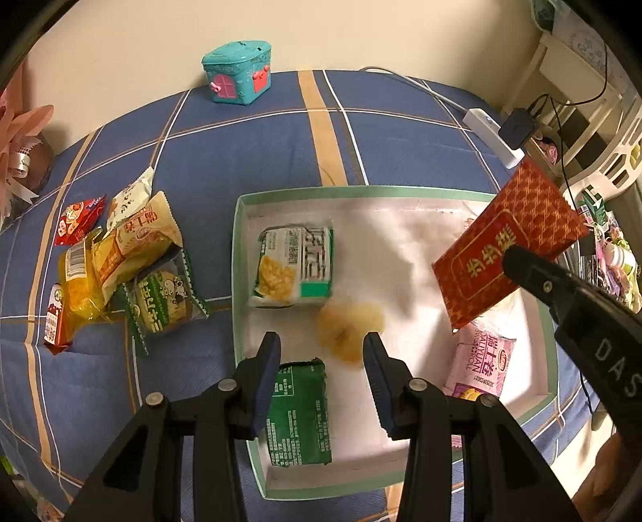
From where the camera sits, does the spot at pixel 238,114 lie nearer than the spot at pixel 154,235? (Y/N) N
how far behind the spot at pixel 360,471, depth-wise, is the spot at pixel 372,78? 17.7 cm
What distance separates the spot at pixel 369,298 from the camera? 19.3 cm
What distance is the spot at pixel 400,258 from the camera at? 20.6 cm
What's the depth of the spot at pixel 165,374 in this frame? 16.2 cm
